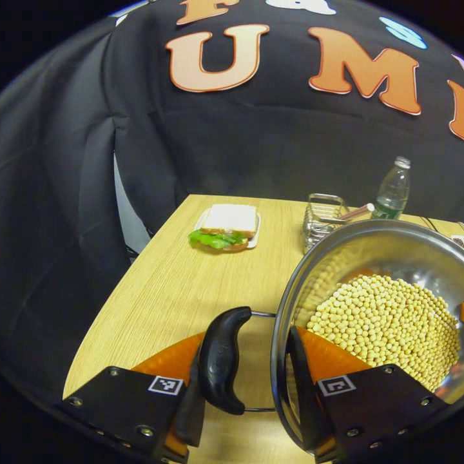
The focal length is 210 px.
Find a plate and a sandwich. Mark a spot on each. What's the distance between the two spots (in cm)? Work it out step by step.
Plate: pixel (252, 240), depth ≈ 38.9 cm
Sandwich: pixel (227, 231), depth ≈ 35.8 cm
Difference in the image plane ≈ 5.0 cm
Depth difference = 38.9 - 35.8 = 3.1 cm
Distance = sqrt(difference in the image plane^2 + depth difference^2) = sqrt(5.0^2 + 3.1^2) = 5.9 cm
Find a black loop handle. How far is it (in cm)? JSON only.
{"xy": [218, 361], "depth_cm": 9.2}
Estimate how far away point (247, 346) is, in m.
0.226
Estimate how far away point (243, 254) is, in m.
0.375
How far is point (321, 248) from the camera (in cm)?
15.7
